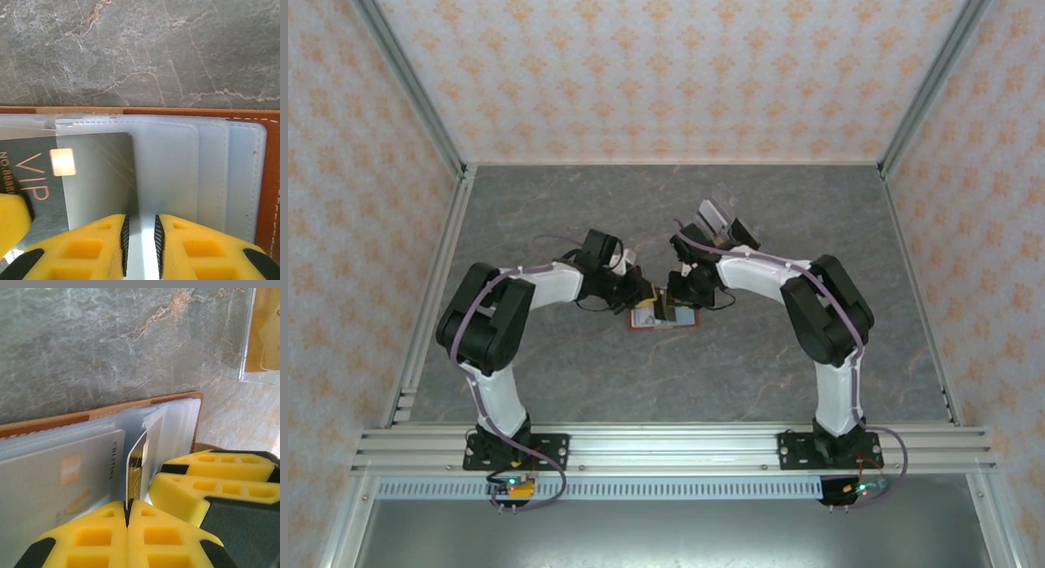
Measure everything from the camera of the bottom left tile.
[request] What is the separation between the fingertips and the pale credit card at pixel (x=50, y=483)?
[reply] 0.034 m
